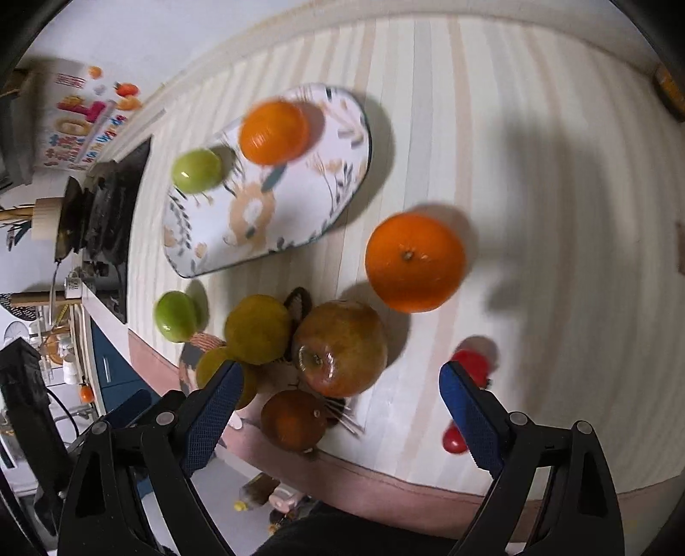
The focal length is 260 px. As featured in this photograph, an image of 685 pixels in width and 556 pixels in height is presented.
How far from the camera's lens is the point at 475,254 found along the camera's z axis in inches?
6.41

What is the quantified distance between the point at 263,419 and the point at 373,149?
9.15 inches

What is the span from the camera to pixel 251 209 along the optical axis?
23.4 centimetres

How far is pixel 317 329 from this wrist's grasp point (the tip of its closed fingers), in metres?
0.034

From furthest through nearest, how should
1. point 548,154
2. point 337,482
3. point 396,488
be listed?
point 337,482
point 396,488
point 548,154

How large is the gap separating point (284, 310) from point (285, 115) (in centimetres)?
15.4

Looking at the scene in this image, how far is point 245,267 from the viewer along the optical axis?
0.247 meters

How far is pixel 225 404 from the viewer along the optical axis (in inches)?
3.59

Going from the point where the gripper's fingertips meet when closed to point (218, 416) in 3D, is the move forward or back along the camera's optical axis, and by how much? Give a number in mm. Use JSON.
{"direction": "back", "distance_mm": 44}

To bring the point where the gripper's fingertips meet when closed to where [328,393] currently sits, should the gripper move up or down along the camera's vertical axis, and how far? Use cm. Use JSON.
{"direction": "down", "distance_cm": 2.8}

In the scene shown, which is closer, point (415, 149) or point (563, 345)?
point (563, 345)

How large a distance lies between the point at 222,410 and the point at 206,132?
14.21 inches

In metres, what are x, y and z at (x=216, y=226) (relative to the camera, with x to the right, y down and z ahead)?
(-0.133, -0.070, 0.256)

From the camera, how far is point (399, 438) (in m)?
0.186

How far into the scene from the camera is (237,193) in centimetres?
24.3

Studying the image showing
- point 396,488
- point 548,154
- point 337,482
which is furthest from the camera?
point 337,482

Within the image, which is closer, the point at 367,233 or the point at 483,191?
the point at 483,191

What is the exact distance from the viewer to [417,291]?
5.51 inches

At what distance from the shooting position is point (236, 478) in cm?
127.1

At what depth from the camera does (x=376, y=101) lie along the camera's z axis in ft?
0.613

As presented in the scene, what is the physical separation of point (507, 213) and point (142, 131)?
715mm

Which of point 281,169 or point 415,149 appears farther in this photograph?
point 281,169

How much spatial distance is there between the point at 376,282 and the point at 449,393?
0.077 metres

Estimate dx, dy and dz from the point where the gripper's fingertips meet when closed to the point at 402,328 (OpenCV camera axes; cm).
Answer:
(4.3, -0.9, 5.7)

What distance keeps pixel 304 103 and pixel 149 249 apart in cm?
33.3

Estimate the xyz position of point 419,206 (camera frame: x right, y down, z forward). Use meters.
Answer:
(0.057, -0.061, 0.178)

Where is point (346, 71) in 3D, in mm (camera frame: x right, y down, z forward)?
(6, -219, 197)
